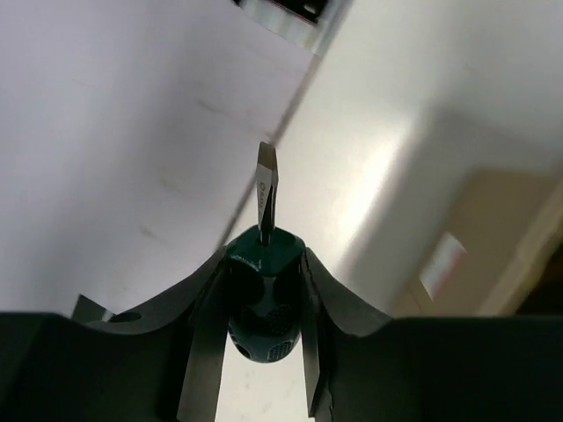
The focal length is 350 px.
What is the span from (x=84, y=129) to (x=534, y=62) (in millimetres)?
468

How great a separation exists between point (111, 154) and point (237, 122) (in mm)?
150

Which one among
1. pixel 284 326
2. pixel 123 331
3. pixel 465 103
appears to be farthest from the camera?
pixel 465 103

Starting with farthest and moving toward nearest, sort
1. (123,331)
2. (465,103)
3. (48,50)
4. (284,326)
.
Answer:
(48,50) > (465,103) > (284,326) > (123,331)

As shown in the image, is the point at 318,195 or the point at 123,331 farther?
the point at 318,195

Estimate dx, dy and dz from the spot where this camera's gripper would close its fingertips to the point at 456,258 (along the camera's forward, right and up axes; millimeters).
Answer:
(156, 162, -22)

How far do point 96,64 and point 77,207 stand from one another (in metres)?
0.163

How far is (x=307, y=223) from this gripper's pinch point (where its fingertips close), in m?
0.236

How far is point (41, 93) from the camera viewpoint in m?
0.377

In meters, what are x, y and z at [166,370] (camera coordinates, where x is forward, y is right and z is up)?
(0.066, -0.022, -0.030)

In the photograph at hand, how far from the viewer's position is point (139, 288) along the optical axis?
421mm

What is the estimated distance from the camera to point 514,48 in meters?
0.324

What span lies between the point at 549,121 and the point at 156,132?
0.402 meters

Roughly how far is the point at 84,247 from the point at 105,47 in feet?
0.756

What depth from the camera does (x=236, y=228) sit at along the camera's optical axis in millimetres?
390

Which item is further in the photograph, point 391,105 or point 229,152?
point 229,152

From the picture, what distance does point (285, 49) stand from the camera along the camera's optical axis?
342 millimetres

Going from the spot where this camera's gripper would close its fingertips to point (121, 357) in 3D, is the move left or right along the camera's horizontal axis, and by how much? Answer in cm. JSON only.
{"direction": "left", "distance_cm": 1.7}

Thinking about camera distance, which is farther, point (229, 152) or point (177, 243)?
point (177, 243)

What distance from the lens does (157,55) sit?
1.166 ft

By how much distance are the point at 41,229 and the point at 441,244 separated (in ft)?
1.514

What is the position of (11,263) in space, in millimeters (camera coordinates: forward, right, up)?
(433, -344, -60)

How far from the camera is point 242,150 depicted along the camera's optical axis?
14.53 inches

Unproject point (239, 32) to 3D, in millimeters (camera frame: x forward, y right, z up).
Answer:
(342, -42, 184)

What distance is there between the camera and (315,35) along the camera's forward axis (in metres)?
0.338

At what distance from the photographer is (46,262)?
16.83 inches

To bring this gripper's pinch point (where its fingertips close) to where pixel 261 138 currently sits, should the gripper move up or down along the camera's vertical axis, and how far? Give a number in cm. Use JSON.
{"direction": "up", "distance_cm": 9.9}
